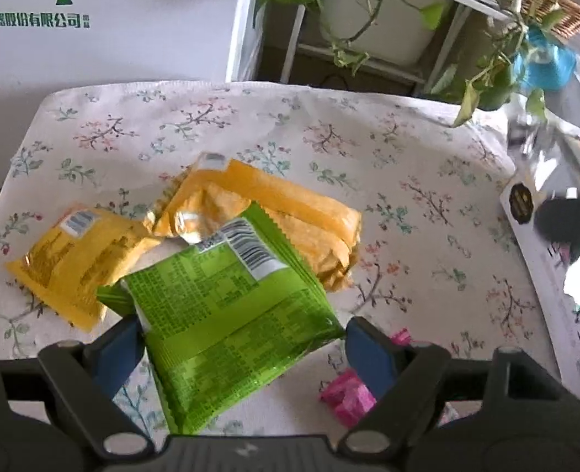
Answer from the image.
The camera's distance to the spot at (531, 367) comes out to 82 mm.
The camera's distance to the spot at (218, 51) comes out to 359 mm.
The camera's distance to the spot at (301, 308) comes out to 145 mm.
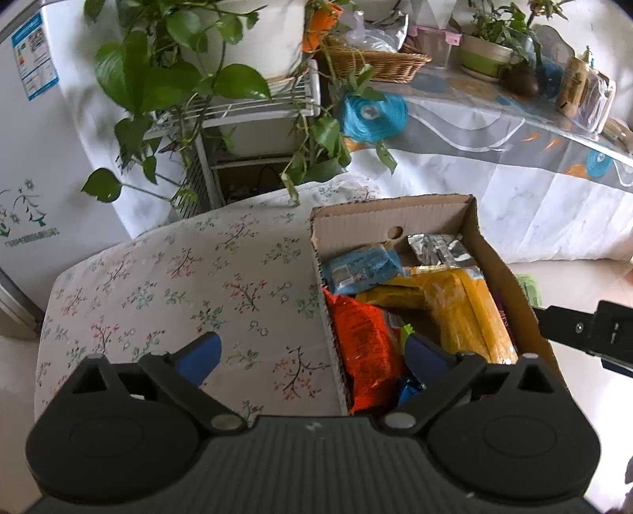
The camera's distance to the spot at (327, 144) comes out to 340 mm.
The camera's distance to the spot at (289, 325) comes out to 296 mm.
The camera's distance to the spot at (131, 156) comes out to 364 mm.
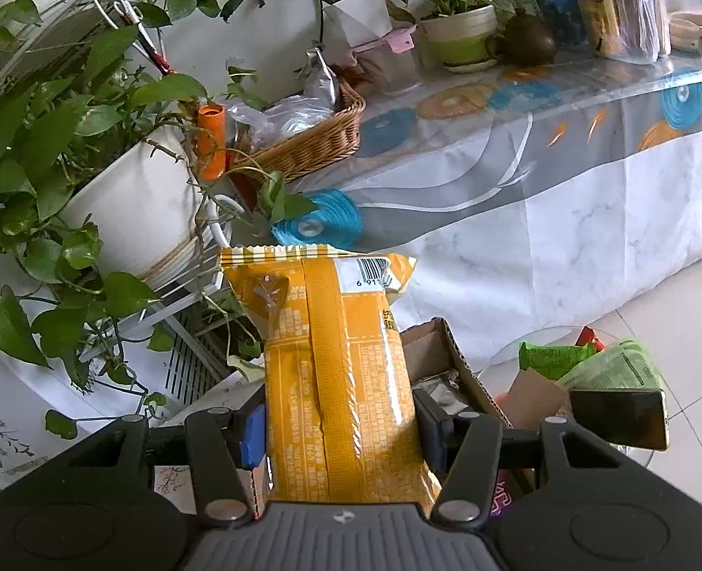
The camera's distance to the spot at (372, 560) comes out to 44 mm.
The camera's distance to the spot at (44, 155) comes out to 241 mm.
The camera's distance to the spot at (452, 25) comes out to 500 mm.
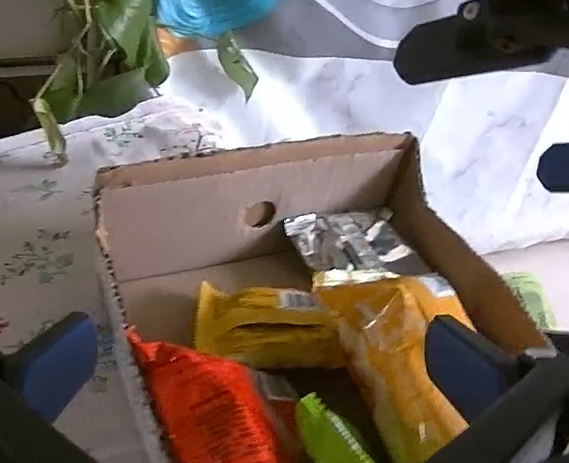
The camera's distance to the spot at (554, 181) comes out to 186 mm.
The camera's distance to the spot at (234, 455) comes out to 191 mm.
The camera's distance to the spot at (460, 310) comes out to 248 mm.
